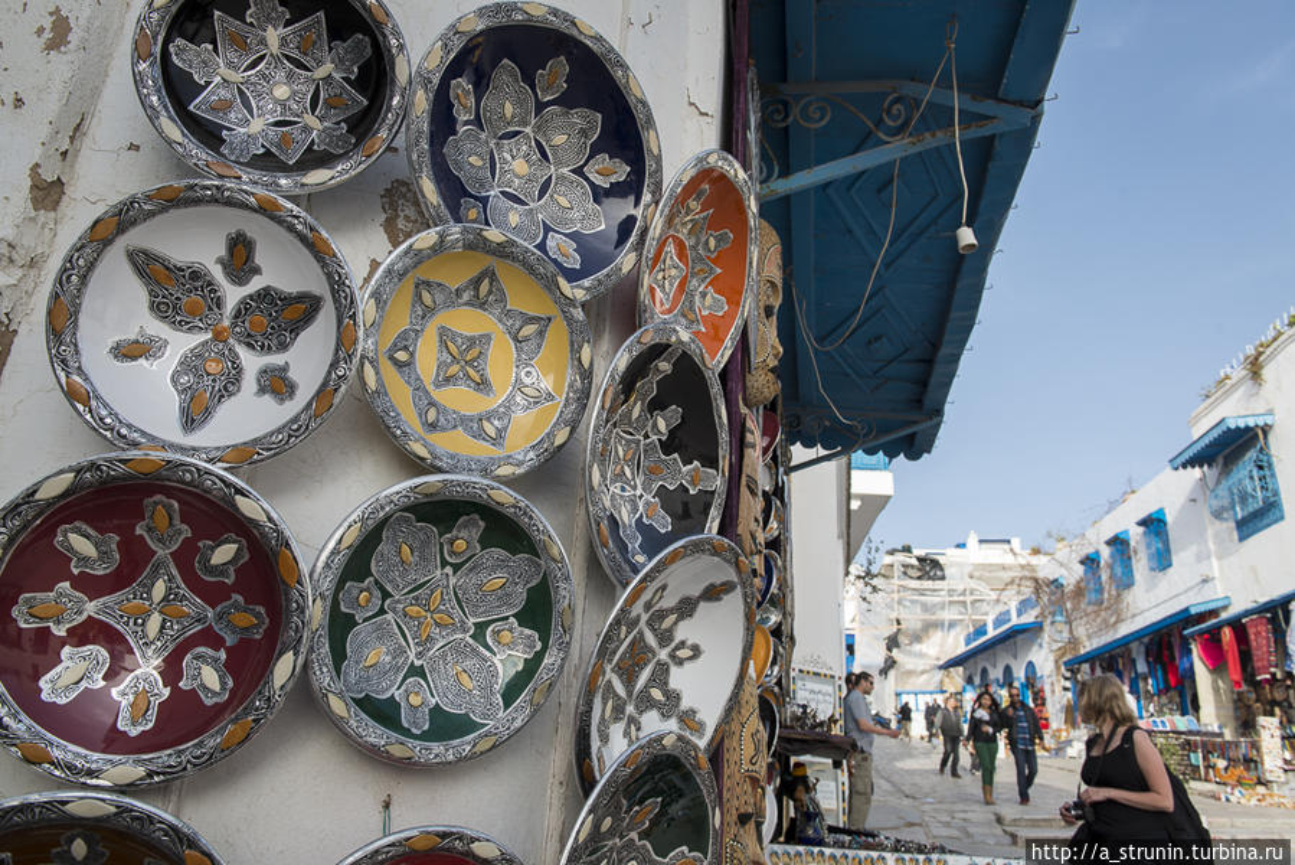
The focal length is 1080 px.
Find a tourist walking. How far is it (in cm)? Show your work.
Location: (1127, 780)
Edge pixels: (1088, 681), (1180, 859)
Size in the image = √((1180 - 1088)² + (859 - 681)²) = 200 px
True size ≈ 79.0 cm
Distance = focal length × true size / size in the image = 1080 × 79.0 / 200 = 426.6 cm
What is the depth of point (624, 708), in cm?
293.0
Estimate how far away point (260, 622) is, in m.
2.451
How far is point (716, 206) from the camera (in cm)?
363.9
